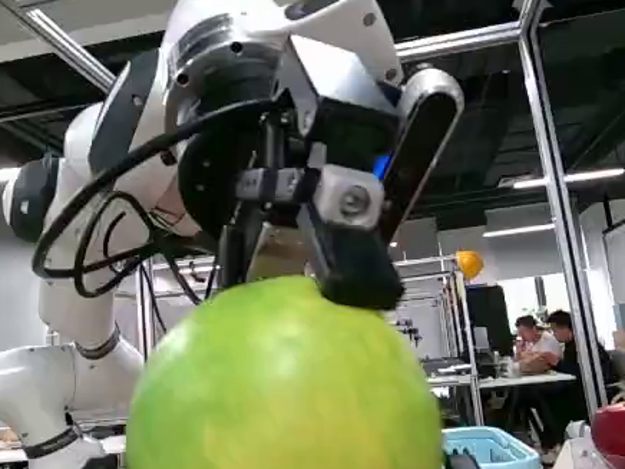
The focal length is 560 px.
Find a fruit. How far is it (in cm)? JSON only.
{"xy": [284, 438], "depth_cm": 10.6}
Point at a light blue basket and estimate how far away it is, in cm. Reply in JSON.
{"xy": [492, 449], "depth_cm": 91.8}
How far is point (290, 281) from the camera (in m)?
0.140
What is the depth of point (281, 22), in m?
0.274
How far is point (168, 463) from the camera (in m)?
0.109
